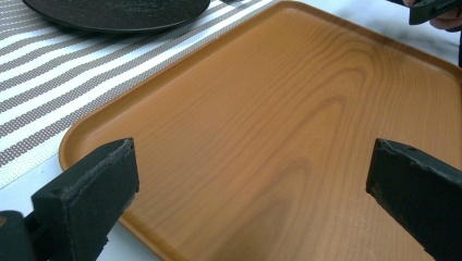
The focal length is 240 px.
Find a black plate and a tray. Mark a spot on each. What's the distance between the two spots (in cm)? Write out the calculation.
Black plate: at (105, 15), depth ≈ 26.3 cm
Tray: at (255, 122), depth ≈ 19.8 cm
Gap in the image plane ≈ 20.2 cm
Depth gap = 26.3 − 19.8 = 6.5 cm
Straight-line distance = √(gap in the image plane² + depth gap²) = √(20.2² + 6.5²) = 21.2 cm
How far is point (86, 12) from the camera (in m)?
0.260
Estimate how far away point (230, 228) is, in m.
0.139
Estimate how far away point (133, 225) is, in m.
0.132
